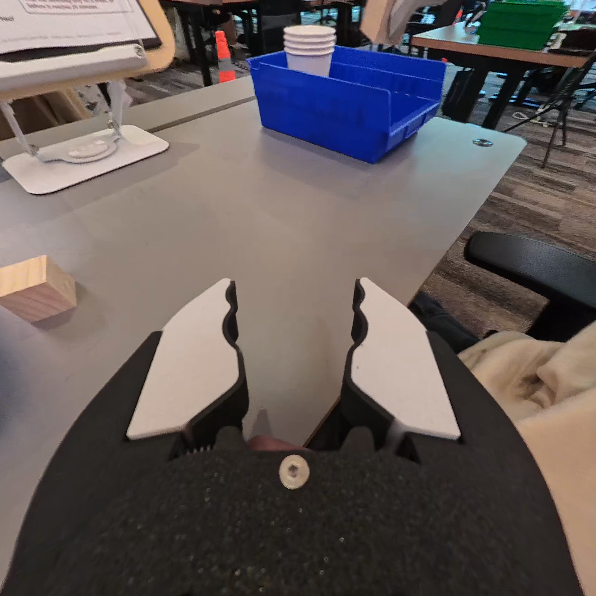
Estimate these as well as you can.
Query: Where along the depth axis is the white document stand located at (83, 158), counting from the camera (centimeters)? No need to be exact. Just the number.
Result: 41
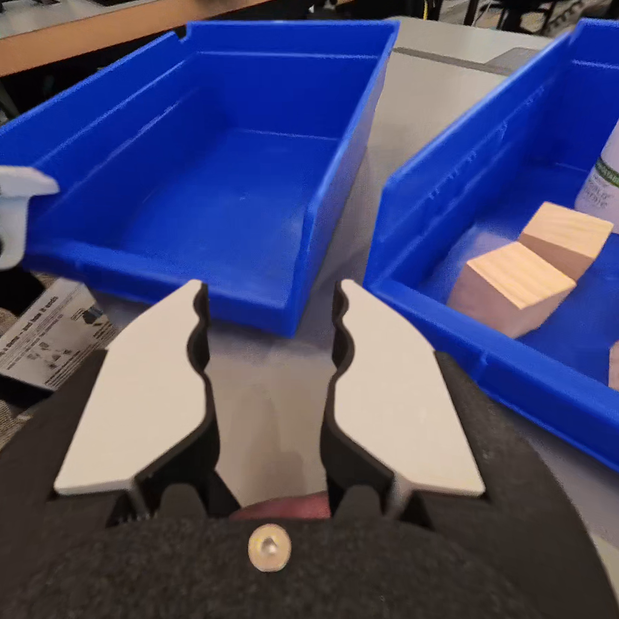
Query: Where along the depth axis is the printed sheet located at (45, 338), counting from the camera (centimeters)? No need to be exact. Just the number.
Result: 49
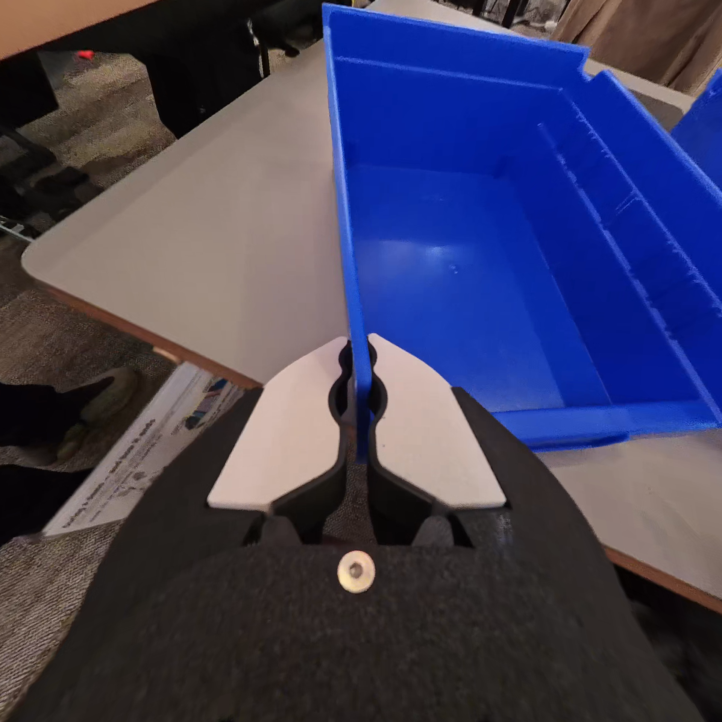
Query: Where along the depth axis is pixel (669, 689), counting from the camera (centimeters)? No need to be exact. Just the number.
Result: 4
